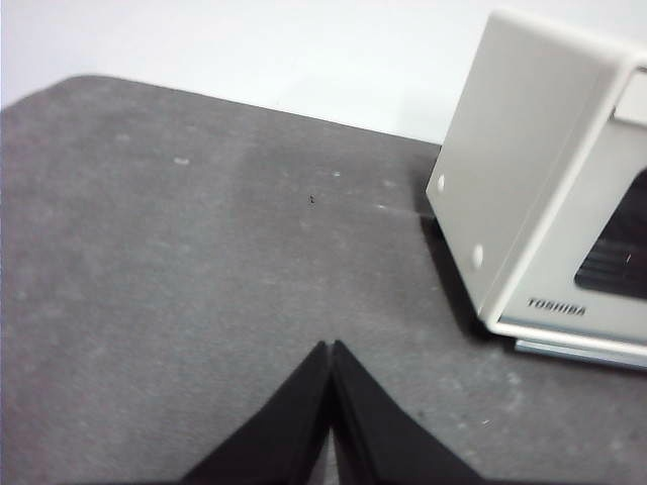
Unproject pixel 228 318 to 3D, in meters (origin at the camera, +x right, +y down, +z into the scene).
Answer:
(-0.068, 0.051, 0.307)

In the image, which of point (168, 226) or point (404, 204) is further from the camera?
point (404, 204)

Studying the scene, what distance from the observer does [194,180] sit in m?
0.464

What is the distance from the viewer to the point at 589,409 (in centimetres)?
30.9

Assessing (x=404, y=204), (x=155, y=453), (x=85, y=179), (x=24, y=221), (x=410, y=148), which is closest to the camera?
(x=155, y=453)

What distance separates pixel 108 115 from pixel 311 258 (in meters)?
0.342

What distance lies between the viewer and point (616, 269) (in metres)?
0.291

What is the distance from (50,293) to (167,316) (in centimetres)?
7.4

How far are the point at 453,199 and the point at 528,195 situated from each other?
0.392ft

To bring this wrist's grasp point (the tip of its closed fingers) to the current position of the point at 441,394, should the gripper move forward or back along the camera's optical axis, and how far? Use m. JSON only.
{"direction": "forward", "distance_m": 0.169}

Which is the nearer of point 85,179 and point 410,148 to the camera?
point 85,179

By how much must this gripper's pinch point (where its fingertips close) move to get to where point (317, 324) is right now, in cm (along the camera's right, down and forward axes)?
(-1.0, 2.8, 19.8)

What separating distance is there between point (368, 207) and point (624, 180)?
27.1cm

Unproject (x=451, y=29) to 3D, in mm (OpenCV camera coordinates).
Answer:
(172, -307, 662)

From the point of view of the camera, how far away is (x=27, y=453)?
0.207 m

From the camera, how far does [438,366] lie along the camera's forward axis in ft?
1.026

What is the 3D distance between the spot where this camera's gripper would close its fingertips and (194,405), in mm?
155

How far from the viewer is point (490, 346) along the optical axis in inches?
13.47

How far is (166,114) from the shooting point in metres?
0.599

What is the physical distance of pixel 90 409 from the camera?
0.760 ft

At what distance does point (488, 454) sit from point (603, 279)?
13.2cm

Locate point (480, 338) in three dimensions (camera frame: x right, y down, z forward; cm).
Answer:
(11.2, 7.2, 34.7)

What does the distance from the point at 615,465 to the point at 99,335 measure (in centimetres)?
31.6

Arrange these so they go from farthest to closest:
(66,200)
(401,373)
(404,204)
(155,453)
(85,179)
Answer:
(404,204) → (85,179) → (66,200) → (401,373) → (155,453)

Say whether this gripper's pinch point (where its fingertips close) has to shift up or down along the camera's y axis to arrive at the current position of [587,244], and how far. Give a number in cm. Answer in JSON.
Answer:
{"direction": "up", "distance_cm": 2.9}

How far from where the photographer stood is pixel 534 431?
283 millimetres

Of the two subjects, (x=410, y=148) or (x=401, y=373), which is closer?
(x=401, y=373)
